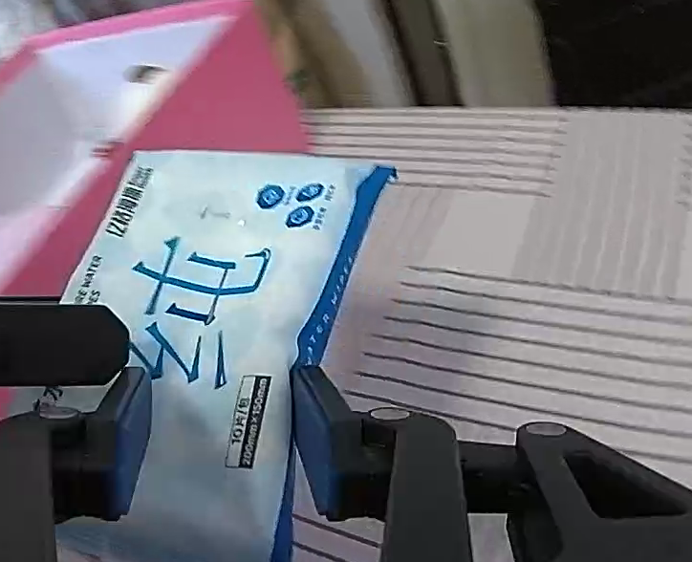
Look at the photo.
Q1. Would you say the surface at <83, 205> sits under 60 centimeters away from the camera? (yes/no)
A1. Yes

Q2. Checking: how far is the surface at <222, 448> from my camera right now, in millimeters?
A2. 146 millimeters

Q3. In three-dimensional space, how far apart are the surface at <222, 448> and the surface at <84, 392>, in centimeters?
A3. 3.2 centimeters

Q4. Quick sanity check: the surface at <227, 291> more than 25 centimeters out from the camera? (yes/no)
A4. No

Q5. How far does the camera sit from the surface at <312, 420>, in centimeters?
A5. 12.3 centimeters

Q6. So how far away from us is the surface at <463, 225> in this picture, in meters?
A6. 0.359 meters

